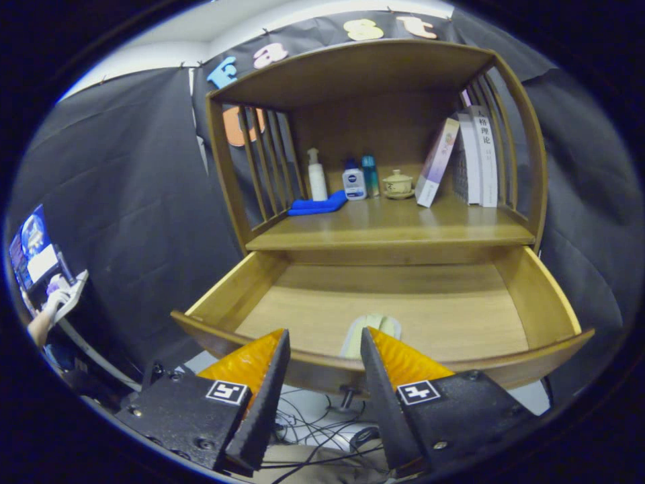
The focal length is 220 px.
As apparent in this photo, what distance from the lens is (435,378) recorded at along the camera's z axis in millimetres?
70

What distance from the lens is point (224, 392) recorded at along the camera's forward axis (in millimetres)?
58

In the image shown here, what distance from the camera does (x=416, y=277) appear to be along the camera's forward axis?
392 mm

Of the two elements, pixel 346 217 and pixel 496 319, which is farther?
pixel 346 217

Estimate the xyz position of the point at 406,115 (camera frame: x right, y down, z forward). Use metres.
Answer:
(0.239, -0.421, 0.486)

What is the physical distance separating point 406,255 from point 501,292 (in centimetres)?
22.3

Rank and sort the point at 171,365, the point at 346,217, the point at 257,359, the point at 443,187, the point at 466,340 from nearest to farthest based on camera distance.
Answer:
the point at 257,359 < the point at 466,340 < the point at 346,217 < the point at 443,187 < the point at 171,365

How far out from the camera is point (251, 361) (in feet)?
0.31

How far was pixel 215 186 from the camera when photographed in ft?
3.98

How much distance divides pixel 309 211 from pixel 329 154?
0.24 meters

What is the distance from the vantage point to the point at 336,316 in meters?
0.35

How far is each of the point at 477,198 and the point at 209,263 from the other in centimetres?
133.8

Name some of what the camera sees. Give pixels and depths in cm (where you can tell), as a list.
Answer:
- blue cloth [318, 204]: 56.4 cm
- countertop [391, 229]: 36.5 cm
- pulled-out drawer [543, 299]
- small lidded cup [398, 184]: 52.2 cm

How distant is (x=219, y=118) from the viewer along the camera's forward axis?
0.34 metres

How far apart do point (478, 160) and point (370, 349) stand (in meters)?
0.48

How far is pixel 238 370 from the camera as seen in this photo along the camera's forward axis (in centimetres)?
8.5

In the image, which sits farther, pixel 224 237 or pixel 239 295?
pixel 224 237

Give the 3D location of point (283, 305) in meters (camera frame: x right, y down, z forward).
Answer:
(-0.077, 0.141, 0.399)
